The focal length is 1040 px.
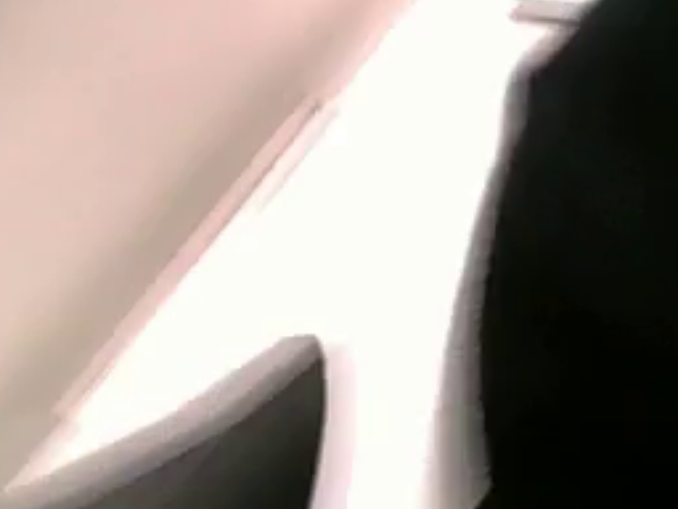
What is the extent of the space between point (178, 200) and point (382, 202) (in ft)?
0.396

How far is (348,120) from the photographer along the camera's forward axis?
62.2 cm

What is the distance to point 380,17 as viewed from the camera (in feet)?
2.160

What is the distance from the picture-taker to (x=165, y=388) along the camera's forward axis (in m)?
0.563

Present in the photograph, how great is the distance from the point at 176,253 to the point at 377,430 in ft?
0.591

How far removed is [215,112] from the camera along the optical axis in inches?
24.13

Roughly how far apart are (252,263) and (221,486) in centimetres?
48.2

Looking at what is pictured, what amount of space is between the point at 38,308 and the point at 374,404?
0.188 meters

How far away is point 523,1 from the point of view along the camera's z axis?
605 millimetres

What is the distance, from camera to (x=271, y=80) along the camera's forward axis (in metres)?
0.635

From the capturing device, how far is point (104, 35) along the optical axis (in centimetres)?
53.9

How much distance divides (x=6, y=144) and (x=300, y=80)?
0.616 ft

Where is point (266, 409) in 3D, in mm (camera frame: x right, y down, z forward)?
(-8, 18, 126)

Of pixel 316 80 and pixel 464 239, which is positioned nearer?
pixel 464 239

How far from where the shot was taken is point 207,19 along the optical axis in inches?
22.95

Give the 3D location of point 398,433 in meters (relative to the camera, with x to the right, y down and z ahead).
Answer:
(0.029, 0.084, 0.494)

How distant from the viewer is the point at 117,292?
0.606 m

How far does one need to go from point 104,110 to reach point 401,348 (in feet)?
0.639

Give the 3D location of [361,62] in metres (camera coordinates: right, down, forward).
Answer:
(0.015, -0.118, 0.646)
